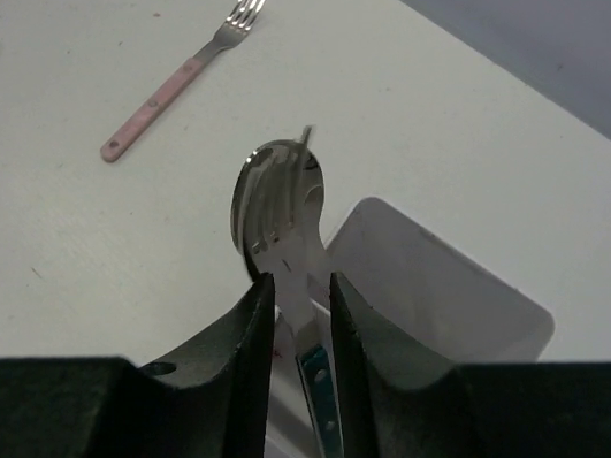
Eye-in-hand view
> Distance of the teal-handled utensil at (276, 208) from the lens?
14.4 centimeters
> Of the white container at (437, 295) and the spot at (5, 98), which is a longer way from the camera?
the spot at (5, 98)
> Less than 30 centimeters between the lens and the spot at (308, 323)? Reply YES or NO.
YES
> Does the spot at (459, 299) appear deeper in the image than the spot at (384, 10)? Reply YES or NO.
NO
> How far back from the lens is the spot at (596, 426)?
3.1 centimeters
